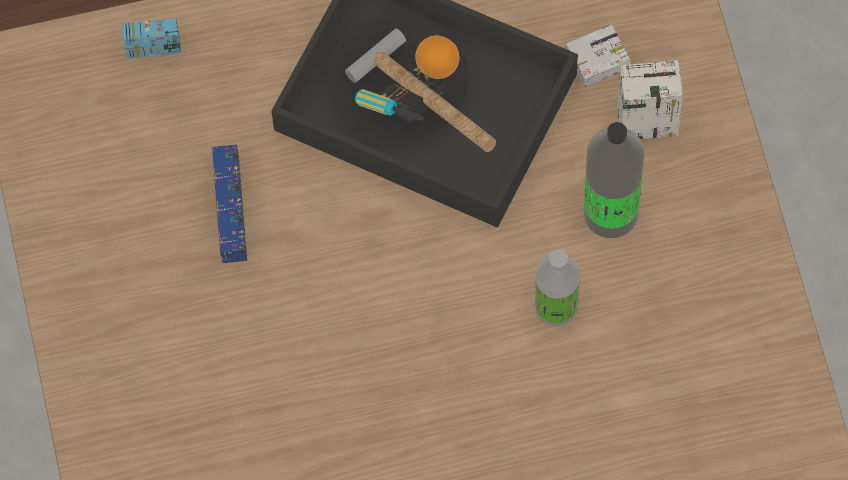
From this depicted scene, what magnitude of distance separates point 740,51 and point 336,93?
1.33 meters

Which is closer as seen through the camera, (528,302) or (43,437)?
(528,302)

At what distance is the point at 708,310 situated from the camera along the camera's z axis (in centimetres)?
551.7

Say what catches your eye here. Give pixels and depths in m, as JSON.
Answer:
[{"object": "bottle", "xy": [613, 181], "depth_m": 5.365}]

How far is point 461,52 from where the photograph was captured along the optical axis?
223.28 inches

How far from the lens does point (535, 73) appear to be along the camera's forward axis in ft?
18.64

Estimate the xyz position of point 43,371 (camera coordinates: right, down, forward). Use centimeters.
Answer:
(-59.8, 20.7, 549.8)

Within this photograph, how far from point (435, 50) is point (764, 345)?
2.300 ft

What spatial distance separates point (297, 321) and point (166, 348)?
21.0 centimetres

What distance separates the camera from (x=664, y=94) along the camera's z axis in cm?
549.7

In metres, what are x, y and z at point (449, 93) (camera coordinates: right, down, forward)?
(0.041, -0.237, 5.657)

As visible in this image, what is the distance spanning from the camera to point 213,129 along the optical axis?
18.558 ft

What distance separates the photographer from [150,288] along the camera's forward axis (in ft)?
18.21

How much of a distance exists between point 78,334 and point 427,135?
25.48 inches

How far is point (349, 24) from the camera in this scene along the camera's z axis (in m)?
5.72

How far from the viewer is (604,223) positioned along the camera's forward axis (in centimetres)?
551.9

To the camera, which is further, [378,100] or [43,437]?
[43,437]
